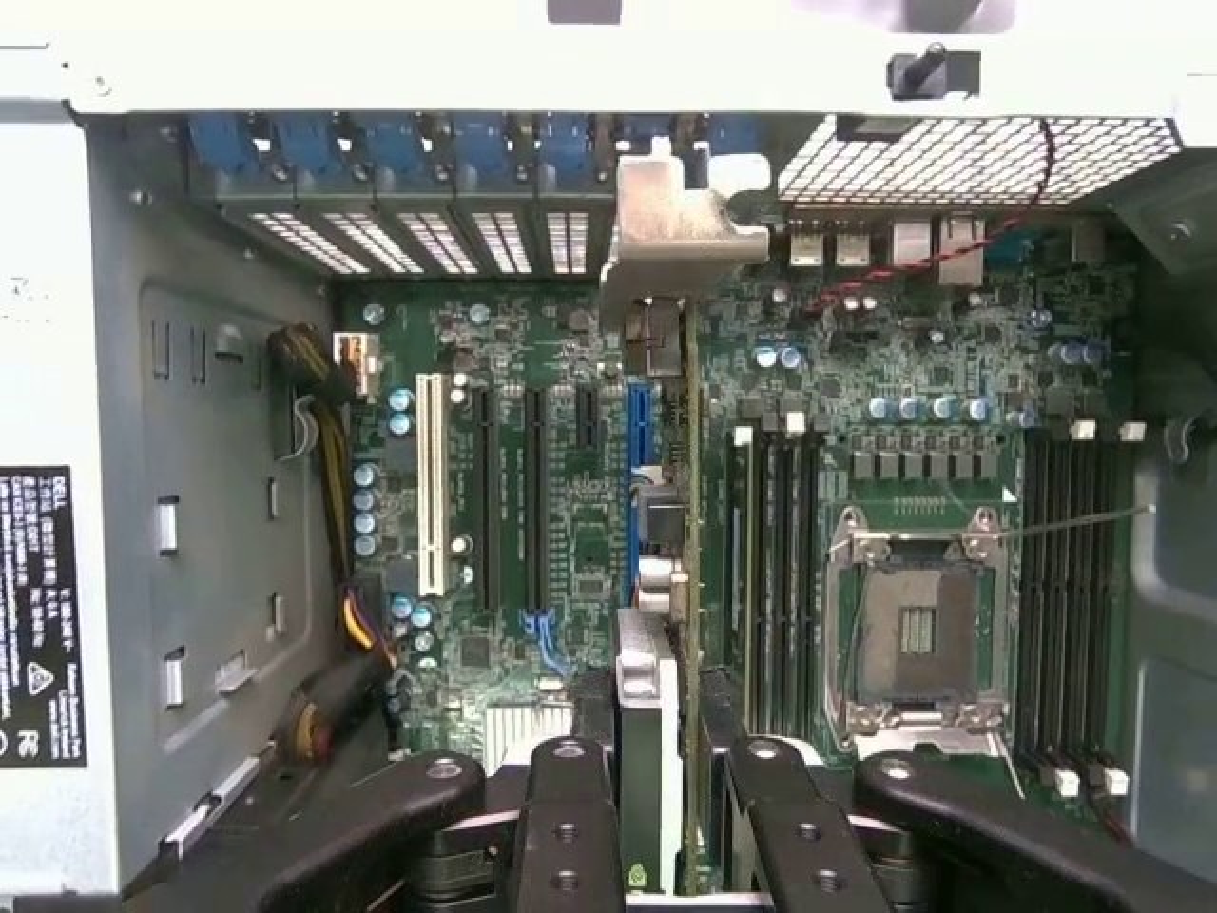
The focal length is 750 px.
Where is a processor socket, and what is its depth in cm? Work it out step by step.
Position in the image: (917, 638)
Edges: (824, 631), (1007, 633)
Size in pixels = sqrt((1007 - 824)^2 + (633 - 631)^2) = 183 px
True size ≈ 7.8 cm
Distance from the camera = focal length * true size / size in pixels = 750 * 7.8 / 183 = 32.0 cm
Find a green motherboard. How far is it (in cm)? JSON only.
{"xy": [571, 478], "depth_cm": 30.2}
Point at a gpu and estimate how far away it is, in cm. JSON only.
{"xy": [653, 685], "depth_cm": 13.7}
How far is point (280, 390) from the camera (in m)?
0.251
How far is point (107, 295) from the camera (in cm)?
15.9
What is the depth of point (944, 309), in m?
0.304
